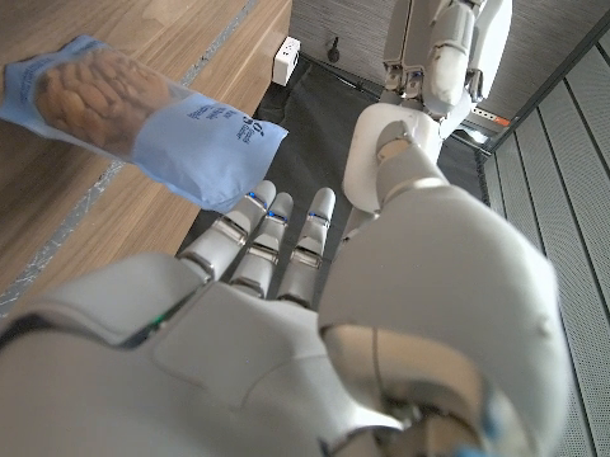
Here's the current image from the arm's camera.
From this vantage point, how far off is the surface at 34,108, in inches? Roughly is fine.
The camera is 8 inches from the surface at 34,108.
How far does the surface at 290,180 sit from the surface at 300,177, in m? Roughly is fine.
roughly 0.03 metres
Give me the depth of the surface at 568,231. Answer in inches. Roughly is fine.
Approximately 58 inches.
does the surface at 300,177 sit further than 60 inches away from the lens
No
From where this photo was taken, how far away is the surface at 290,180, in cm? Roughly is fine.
Roughly 76 centimetres from the viewpoint.
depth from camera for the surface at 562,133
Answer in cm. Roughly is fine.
172 centimetres from the camera.
